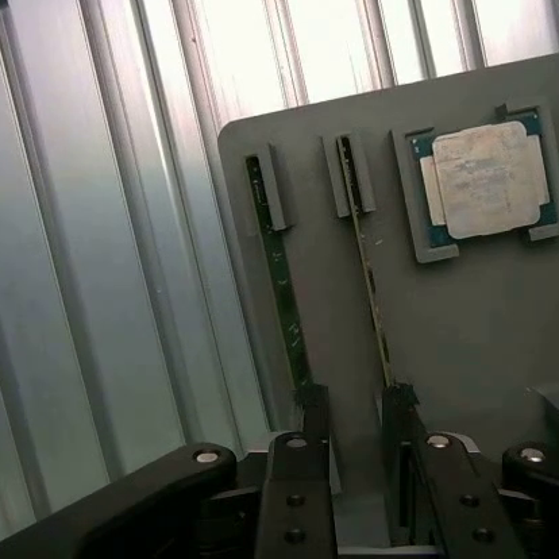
> Would a coin placed midway between the ram and the square silver processor be on the right of the square silver processor in the photo?
no
> If this photo were flipped top-to-bottom, on which side of centre would the square silver processor be: right or left?
right
> Dragging the ram to the right in the image: away from the centre or toward the centre?
away from the centre
> Turn the image a quarter turn counterclockwise. Which of the ram or the square silver processor would then be further right?
the ram
